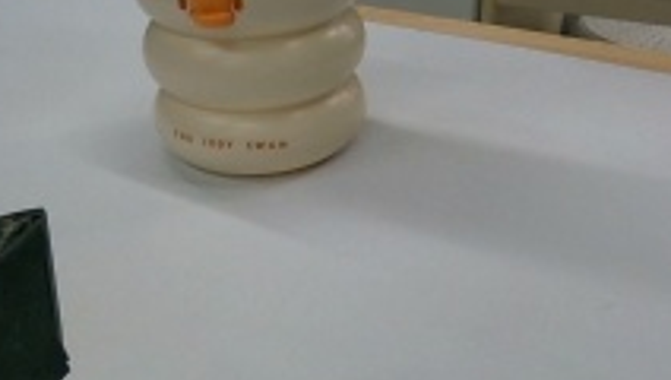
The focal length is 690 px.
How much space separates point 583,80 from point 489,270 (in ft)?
0.640

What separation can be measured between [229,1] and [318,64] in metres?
0.049

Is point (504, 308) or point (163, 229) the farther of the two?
point (163, 229)

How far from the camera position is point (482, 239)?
0.880ft

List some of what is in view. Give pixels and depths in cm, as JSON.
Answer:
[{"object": "cup", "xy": [245, 71], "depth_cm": 28.2}]

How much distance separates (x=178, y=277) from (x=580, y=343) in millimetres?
141

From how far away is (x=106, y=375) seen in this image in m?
0.212

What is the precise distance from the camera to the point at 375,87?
1.317 ft

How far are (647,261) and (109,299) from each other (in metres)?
0.194

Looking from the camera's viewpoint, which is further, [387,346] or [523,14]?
[523,14]

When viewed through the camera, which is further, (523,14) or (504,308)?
(523,14)

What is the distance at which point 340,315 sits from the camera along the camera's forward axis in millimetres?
233

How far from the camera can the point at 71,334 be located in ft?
0.749

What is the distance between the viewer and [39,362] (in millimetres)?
84

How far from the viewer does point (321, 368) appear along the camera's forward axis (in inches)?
8.36

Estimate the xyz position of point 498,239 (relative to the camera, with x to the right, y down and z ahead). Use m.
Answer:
(0.063, 0.019, 0.268)

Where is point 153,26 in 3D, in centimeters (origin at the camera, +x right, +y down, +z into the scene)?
(-8.1, -7.3, 30.4)

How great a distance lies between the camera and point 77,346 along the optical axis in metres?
0.223
